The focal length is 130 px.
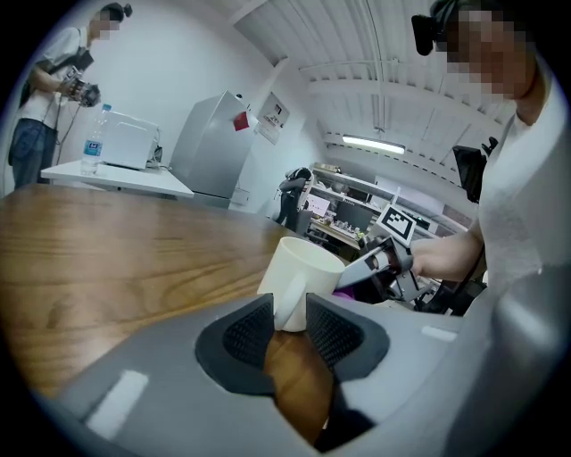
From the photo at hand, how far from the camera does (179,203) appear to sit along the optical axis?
0.38 metres

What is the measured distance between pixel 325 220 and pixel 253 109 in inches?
78.57

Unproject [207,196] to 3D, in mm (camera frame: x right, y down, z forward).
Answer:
(-707, -276, 1065)

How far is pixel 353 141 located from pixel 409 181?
6.213 ft

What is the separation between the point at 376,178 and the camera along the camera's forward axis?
3041mm

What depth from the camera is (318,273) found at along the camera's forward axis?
11.6 centimetres

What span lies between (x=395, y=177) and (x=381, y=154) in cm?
69.4

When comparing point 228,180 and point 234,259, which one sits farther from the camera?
point 228,180

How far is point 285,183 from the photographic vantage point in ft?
4.59

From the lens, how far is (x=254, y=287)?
0.19 metres

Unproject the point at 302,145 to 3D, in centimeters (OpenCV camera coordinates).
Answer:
(29.7, -167.4, 244.9)

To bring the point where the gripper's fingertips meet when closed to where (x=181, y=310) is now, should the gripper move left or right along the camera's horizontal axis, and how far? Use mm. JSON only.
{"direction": "left", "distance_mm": 116}

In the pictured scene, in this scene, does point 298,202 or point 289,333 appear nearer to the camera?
point 289,333

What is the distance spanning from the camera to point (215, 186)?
3.571ft

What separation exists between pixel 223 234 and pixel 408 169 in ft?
13.94

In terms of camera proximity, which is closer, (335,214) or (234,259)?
(234,259)

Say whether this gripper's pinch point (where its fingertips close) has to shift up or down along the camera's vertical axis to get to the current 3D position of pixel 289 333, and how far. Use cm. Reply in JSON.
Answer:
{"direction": "down", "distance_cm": 7.2}

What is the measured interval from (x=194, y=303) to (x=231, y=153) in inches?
50.22

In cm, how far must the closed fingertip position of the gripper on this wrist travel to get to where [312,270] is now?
2.2

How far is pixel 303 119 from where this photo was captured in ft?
6.85

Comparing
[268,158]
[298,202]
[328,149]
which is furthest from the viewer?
[328,149]

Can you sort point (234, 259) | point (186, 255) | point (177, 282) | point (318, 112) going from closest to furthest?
point (177, 282), point (186, 255), point (234, 259), point (318, 112)

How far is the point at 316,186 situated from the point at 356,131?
163.2 centimetres

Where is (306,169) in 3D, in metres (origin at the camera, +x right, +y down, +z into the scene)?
(0.190, -0.614, 1.323)

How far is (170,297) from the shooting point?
108 millimetres

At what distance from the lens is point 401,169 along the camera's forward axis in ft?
8.81

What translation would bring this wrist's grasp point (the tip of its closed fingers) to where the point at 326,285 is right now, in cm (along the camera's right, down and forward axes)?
(2.9, 0.0, 0.9)
